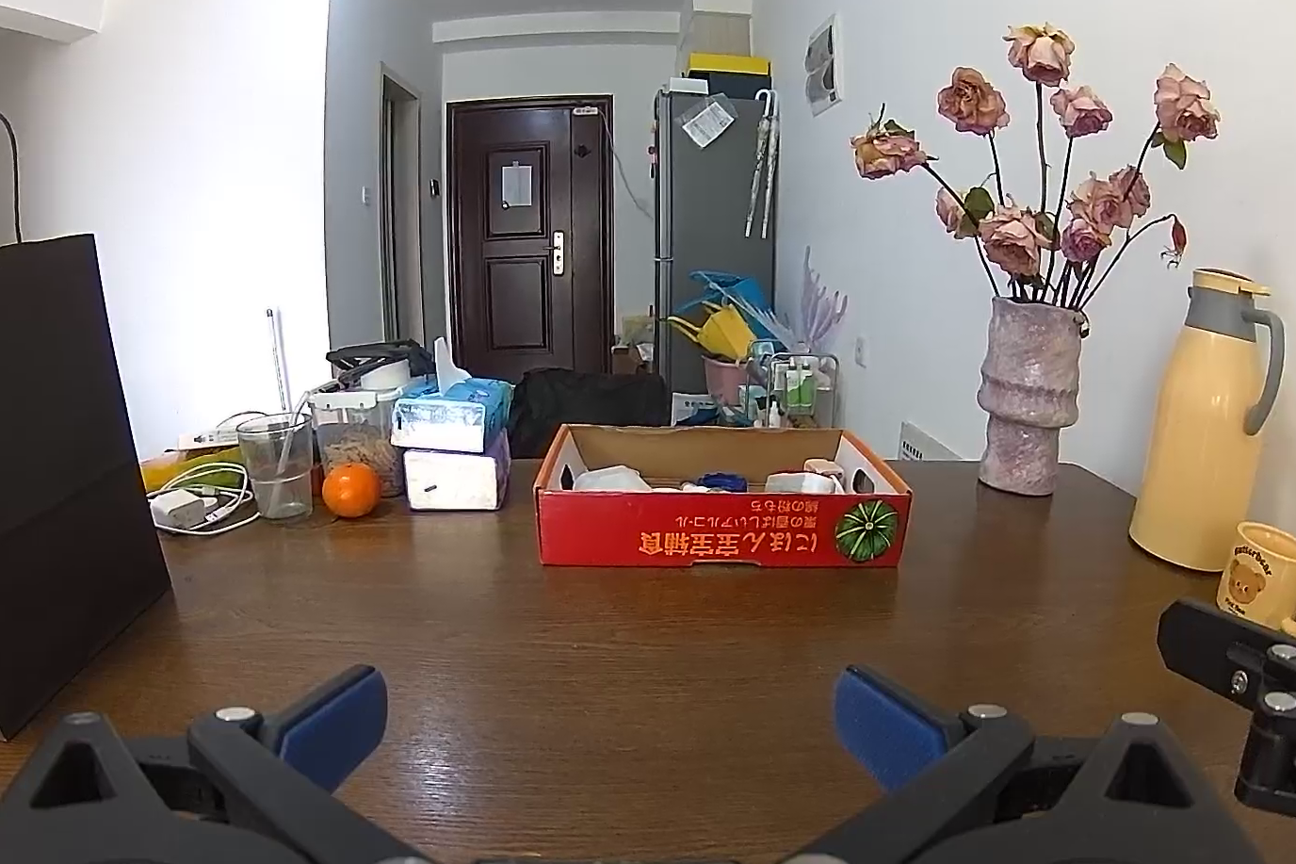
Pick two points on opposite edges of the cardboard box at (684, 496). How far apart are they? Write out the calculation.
True span ≈ 31.9 cm
Opposite edges: (535, 495), (911, 498)
Span in the image = √((911 - 535)² + (498 - 495)²) = 376 px
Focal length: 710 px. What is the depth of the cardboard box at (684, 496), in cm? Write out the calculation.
Depth = focal length × true span / span in the image = 710 × 31.9 / 376 = 60.2 cm
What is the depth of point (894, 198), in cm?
171.0
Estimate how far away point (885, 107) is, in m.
1.669
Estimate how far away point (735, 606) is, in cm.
53.5
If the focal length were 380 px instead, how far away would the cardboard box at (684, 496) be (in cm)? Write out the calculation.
Depth = focal length × true span / span in the image = 380 × 31.9 / 376 = 32.2 cm
